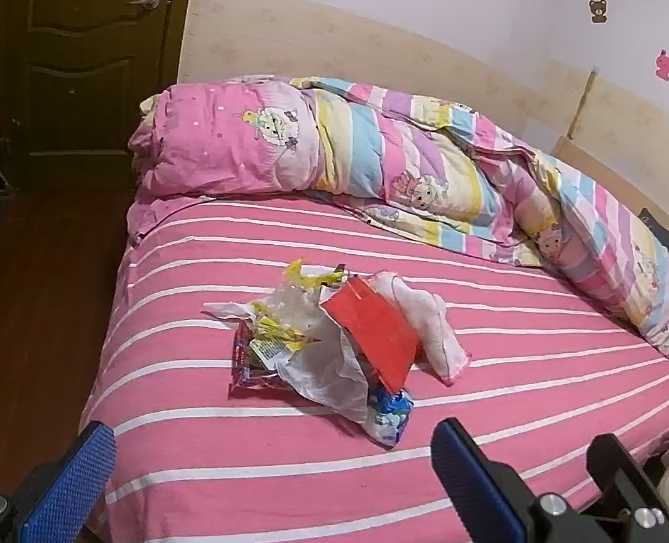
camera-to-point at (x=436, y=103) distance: 95.2 cm
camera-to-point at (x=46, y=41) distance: 110.4 cm
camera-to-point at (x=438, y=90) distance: 194.1 cm
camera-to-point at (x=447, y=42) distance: 177.7 cm
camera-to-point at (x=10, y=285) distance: 95.5 cm
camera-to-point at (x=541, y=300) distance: 82.7 cm
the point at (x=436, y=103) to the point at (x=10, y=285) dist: 142.8 cm
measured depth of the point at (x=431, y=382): 49.6 cm
